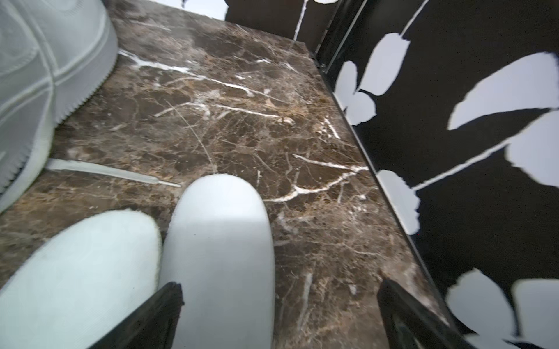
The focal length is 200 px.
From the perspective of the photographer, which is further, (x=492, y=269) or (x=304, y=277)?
(x=492, y=269)

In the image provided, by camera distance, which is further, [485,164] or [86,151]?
[485,164]

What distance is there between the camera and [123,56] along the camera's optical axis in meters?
0.220

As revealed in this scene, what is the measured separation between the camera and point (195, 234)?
14.2 cm

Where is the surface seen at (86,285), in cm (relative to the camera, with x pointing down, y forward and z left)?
(5.8, 11.5, 11.1)

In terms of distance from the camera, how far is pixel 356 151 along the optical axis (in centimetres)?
29.6

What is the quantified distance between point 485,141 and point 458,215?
8.8cm

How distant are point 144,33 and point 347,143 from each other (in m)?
0.305

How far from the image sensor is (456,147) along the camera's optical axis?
0.814ft

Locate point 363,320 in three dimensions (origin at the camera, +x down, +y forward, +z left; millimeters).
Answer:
(120, 178, -79)

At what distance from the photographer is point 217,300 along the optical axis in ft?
0.403

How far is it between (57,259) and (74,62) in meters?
0.145

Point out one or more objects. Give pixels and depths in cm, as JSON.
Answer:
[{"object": "white shoe", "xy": [44, 60], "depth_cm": 14.0}, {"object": "white insole", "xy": [224, 242], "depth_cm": 14.4}]

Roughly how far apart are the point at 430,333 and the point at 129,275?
0.498 ft

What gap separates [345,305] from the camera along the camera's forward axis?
0.178 meters

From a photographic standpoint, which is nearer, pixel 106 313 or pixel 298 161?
pixel 106 313

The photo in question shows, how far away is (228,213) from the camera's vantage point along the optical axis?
15.8 centimetres

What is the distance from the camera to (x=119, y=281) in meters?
0.118
